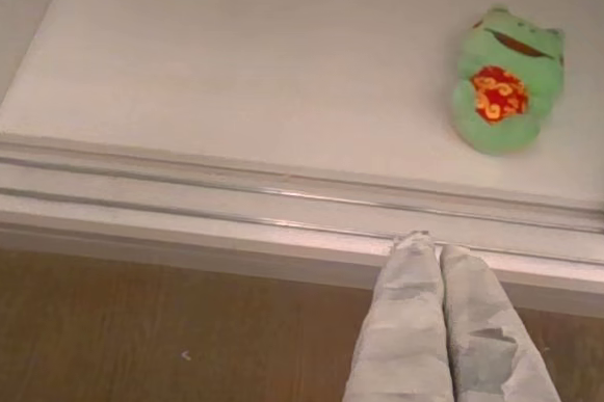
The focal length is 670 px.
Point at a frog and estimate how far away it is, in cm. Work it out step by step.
Location: (510, 63)
Edge pixels: (477, 149), (531, 21)
Size in pixels = √((531 - 477)² + (149 - 21)²) = 139 px
True size ≈ 15.9 cm
Depth = focal length · true size / size in pixels = 670 · 15.9 / 139 = 76.6 cm
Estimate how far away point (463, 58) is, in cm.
76.8
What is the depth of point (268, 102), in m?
0.80
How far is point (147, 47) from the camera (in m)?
0.83
